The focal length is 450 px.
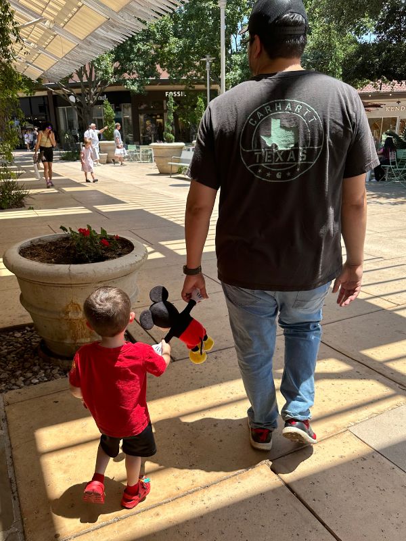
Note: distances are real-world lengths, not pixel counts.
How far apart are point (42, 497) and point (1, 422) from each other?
2.35ft

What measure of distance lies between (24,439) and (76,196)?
970 cm

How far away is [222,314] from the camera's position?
419 cm

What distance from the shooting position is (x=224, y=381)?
3062 millimetres

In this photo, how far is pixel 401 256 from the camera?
5930 millimetres

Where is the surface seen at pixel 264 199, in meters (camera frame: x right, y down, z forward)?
(0.26, -0.30, 1.91)

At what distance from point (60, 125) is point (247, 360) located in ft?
140

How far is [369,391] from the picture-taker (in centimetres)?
289

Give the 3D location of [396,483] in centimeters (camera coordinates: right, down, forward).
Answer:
(91, 101, 212)

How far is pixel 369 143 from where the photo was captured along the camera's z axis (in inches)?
77.2

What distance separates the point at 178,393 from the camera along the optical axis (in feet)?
9.60

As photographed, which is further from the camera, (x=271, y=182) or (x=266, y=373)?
(x=266, y=373)

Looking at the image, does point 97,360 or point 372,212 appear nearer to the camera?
point 97,360

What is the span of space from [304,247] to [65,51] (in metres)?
15.0

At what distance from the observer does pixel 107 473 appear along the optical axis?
2.26m

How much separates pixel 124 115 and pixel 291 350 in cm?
3811

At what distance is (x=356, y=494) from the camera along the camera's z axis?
2.07 meters

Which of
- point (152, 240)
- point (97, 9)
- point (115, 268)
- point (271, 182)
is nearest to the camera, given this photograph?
point (271, 182)

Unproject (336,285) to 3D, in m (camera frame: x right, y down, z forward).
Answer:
(0.70, 0.08, 2.33)

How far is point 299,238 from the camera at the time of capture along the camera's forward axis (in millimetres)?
1958

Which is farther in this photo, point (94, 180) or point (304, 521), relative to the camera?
point (94, 180)

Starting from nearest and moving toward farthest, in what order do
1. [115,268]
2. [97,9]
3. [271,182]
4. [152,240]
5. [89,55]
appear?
[271,182] < [115,268] < [152,240] < [97,9] < [89,55]

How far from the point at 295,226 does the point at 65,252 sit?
2169 mm
